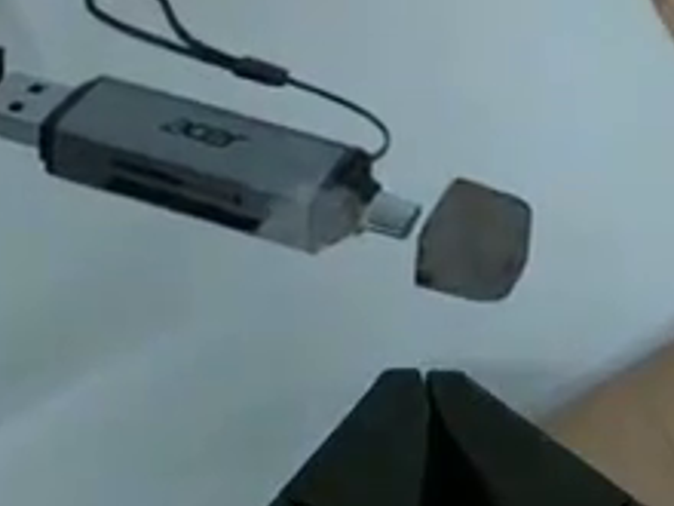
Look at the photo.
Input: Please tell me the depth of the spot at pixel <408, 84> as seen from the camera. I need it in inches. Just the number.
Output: 4.6
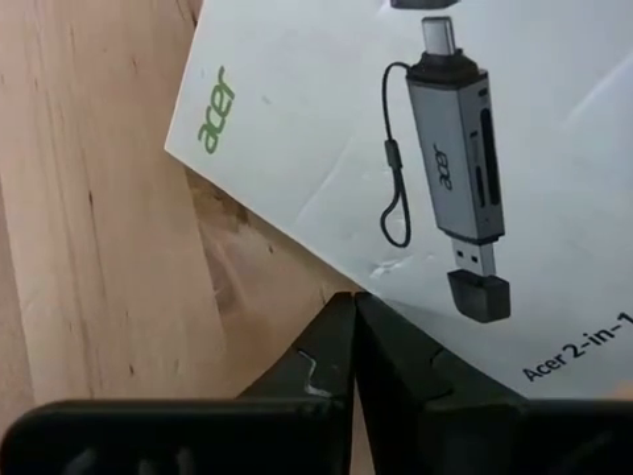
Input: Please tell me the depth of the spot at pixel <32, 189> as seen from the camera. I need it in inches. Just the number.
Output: 4.0
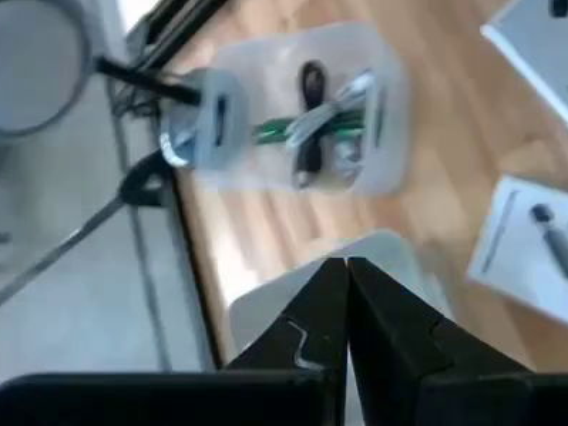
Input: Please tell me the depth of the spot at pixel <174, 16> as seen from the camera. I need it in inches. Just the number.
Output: 24.6
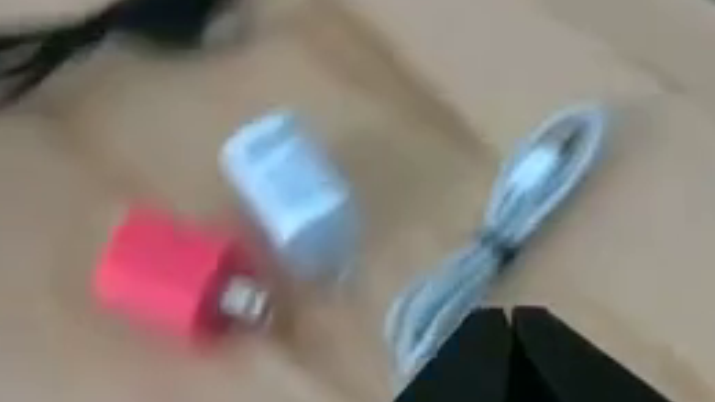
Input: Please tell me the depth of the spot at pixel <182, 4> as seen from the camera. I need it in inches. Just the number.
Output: 14.5
